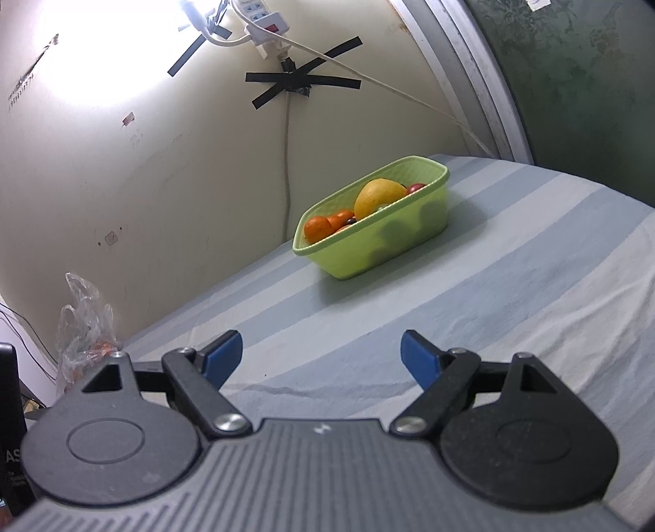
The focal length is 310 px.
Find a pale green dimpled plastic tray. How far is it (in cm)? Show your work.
Pixel: (417, 217)
Edges: (302, 255), (445, 182)
Apparent size = √((445 − 302)² + (255 − 182)²) = 161 px
Actual size ≈ 14.6 cm
Distance = focal length × actual size ÷ apparent size = 310 × 14.6 ÷ 161 = 28.1 cm
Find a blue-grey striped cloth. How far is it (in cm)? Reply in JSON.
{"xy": [542, 263], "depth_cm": 17.1}
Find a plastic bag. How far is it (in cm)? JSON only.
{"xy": [85, 339], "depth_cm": 54.4}
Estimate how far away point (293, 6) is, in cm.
41.8
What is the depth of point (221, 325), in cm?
39.0
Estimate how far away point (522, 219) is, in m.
0.220
